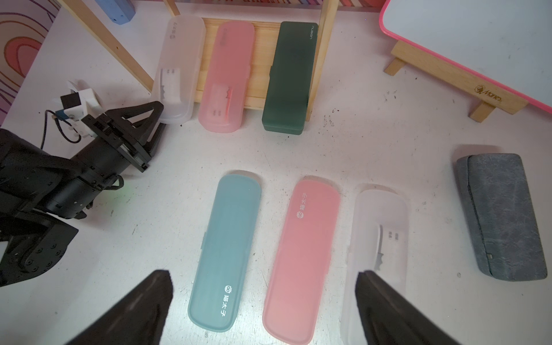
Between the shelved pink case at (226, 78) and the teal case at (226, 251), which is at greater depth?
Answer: My answer is the shelved pink case.
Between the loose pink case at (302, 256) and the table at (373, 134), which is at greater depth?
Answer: My answer is the table.
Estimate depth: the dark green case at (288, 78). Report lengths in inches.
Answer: Looks like 12.9 inches.
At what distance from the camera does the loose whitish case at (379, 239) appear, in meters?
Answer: About 0.289 meters.
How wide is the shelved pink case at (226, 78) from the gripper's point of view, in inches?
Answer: Close to 3.1 inches.
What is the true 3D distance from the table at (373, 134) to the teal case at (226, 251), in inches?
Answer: About 12.2 inches.
